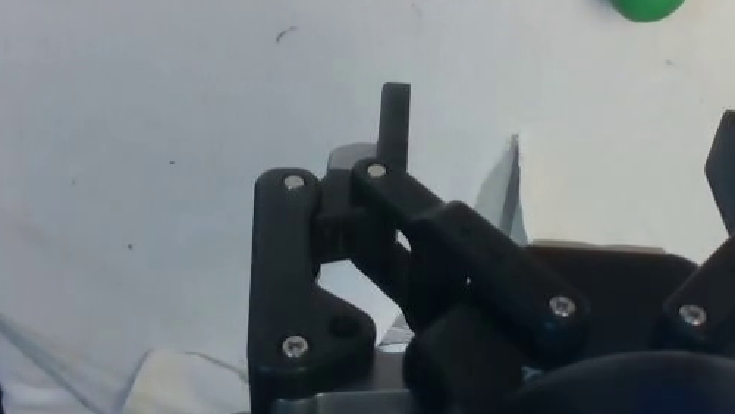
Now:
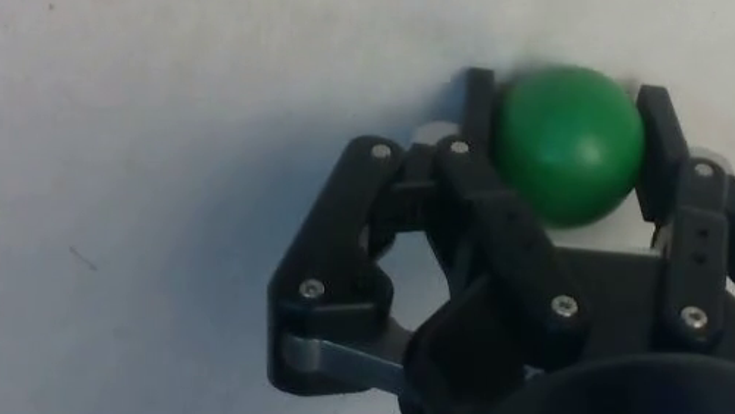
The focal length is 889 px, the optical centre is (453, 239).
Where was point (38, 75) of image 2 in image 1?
out of view
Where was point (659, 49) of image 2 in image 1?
out of view
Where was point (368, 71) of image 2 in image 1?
out of view
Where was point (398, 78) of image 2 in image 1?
out of view
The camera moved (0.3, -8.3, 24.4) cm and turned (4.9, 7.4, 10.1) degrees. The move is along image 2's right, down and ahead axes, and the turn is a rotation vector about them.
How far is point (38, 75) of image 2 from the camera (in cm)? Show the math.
In image 1: out of view, so can't triangulate
Depth by eye: about 22.6 cm
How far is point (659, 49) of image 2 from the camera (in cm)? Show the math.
In image 1: out of view, so can't triangulate
Depth by eye: about 25.2 cm
